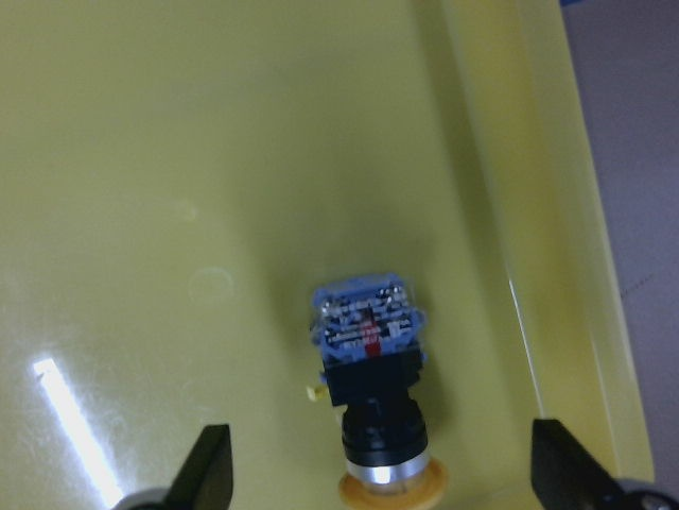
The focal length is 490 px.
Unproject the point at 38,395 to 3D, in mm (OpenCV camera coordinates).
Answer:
(-109, 51, 177)

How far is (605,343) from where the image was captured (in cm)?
17.1

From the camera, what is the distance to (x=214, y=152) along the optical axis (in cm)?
17.3

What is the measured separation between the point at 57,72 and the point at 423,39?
0.126m

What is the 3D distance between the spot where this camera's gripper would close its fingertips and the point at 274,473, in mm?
54

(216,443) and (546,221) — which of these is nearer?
(216,443)

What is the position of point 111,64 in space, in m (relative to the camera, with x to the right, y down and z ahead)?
(-0.078, -0.064, 0.166)

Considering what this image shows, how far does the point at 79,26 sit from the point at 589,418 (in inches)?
8.82

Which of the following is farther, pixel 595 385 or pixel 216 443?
pixel 595 385

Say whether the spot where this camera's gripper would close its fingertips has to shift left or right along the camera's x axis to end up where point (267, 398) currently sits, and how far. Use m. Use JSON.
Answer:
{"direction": "left", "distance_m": 0.039}

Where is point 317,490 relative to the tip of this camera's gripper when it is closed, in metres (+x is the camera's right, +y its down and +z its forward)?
(-0.021, 0.034, 0.032)

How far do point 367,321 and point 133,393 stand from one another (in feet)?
0.305

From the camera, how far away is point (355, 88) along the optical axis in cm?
17.5

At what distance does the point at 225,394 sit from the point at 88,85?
0.118 meters

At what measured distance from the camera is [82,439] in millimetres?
180

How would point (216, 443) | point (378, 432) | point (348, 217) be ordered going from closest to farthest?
point (216, 443) → point (378, 432) → point (348, 217)

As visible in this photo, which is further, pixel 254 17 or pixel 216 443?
pixel 254 17

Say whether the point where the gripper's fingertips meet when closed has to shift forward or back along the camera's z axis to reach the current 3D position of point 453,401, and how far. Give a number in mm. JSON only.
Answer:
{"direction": "forward", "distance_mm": 33}

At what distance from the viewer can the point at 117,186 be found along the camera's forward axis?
17.1cm

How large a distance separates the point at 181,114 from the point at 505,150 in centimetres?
11.5

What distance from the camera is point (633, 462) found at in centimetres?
17.3

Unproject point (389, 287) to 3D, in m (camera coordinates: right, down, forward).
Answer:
(0.015, 0.010, 0.157)

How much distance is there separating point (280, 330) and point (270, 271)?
0.023m

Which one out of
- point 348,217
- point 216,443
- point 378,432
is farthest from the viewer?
point 348,217

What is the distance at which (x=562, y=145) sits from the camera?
0.531 feet

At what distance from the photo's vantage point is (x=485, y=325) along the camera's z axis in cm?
19.0

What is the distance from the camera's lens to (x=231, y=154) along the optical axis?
174mm
